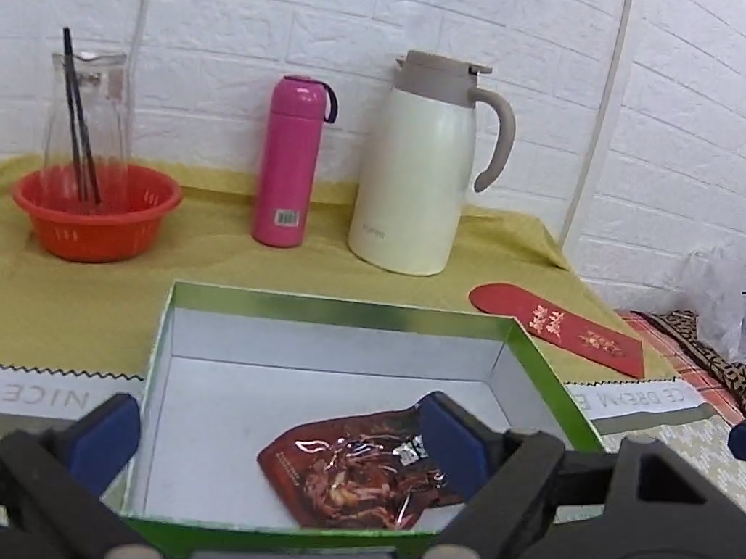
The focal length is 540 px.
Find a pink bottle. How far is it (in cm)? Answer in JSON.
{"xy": [304, 104], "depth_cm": 57.9}
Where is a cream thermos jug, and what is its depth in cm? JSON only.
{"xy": [421, 147], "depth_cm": 58.3}
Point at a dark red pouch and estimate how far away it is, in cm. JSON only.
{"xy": [364, 471], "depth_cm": 32.1}
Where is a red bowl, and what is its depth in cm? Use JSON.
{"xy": [90, 238], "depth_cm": 50.2}
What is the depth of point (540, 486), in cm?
7.5
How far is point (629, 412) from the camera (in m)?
0.44
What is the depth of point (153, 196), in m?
0.61
